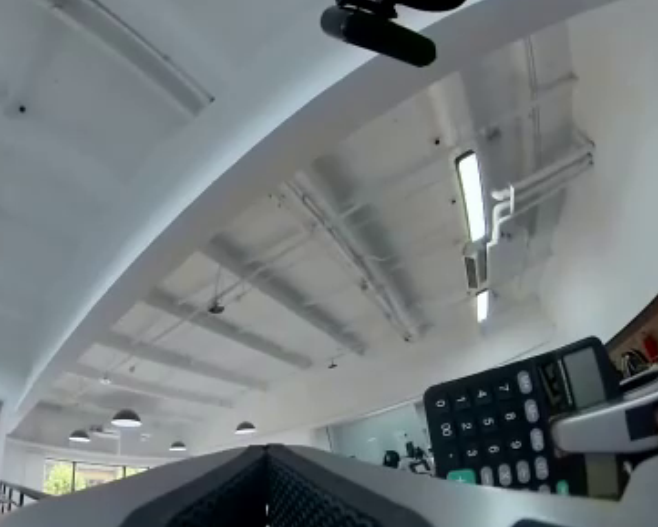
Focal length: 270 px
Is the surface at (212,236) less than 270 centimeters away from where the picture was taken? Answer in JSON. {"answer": true}
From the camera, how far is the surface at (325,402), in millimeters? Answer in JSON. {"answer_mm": 6554}
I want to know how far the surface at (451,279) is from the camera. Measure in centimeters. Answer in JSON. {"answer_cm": 482.4}
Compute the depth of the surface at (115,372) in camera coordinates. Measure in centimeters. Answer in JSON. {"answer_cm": 455.8}
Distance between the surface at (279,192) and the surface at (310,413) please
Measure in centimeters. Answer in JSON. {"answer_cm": 598.3}
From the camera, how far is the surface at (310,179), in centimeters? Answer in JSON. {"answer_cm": 266.9}
